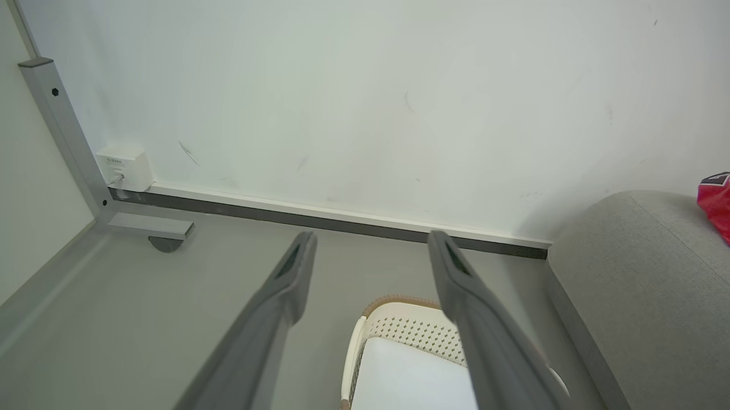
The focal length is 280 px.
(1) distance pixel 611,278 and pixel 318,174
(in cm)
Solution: 63.7 centimetres
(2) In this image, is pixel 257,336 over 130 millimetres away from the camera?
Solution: no
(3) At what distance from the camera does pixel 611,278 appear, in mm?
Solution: 502 millimetres
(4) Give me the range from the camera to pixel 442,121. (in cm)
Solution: 59.3 centimetres
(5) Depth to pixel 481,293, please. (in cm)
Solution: 7.6 centimetres
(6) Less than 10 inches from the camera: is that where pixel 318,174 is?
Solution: no
